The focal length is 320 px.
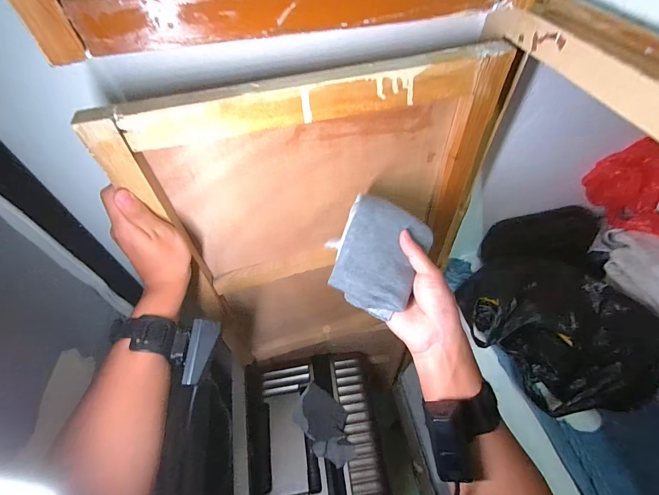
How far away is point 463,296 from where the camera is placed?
0.66 m

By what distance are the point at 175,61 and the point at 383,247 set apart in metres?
0.30

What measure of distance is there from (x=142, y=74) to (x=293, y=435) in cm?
74.1

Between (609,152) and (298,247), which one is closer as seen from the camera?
(298,247)

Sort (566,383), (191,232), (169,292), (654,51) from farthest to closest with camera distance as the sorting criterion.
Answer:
1. (566,383)
2. (191,232)
3. (169,292)
4. (654,51)

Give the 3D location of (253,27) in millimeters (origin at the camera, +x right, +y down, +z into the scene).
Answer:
(-60, -175, 257)

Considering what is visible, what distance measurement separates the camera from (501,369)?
613 millimetres

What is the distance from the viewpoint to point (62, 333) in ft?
1.33

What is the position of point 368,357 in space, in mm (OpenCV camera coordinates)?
(105, 298, 873)

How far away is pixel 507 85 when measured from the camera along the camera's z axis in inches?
14.72

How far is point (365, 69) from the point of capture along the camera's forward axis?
0.30m

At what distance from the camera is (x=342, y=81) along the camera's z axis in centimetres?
29.4

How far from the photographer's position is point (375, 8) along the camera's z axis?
0.27 m

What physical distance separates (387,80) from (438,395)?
12.39 inches

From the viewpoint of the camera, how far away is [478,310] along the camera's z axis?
62.2 centimetres

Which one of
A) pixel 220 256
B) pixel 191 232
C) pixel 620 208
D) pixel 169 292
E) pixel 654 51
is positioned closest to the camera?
pixel 654 51

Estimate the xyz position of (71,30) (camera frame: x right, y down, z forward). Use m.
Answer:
(-0.190, -0.159, 0.237)

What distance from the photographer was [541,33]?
284mm

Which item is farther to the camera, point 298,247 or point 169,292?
point 298,247

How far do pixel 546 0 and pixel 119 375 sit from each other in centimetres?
52.8

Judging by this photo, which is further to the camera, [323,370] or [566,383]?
[323,370]

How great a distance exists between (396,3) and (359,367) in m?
0.79

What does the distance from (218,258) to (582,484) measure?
0.64 meters
